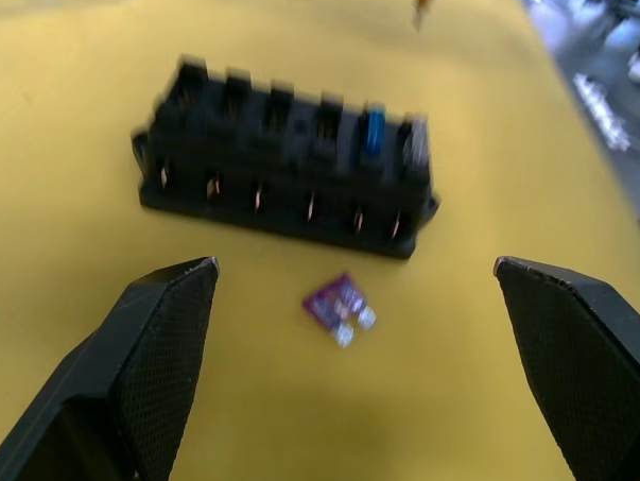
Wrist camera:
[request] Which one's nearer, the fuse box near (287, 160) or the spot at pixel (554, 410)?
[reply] the spot at pixel (554, 410)
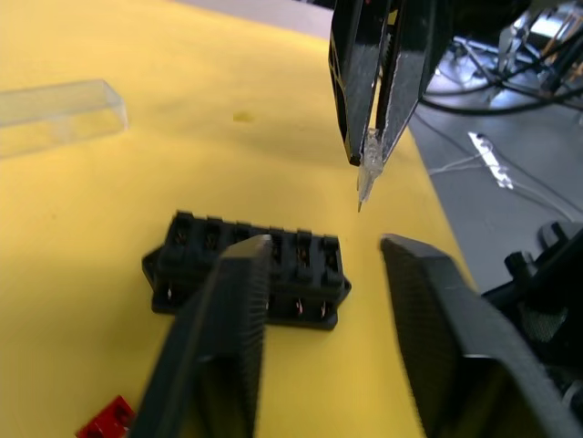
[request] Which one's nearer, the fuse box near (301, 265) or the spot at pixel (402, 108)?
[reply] the spot at pixel (402, 108)
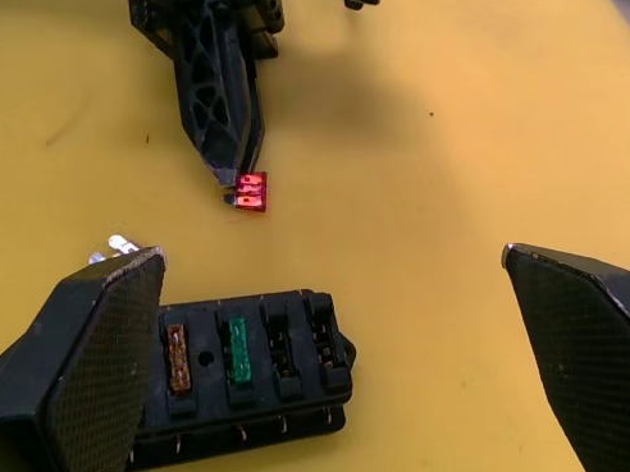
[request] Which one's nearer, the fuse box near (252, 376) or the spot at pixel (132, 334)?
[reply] the spot at pixel (132, 334)
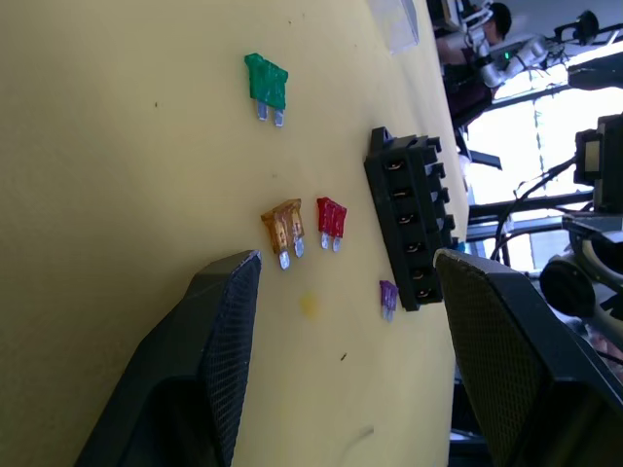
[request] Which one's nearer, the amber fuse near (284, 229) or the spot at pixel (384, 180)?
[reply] the amber fuse near (284, 229)
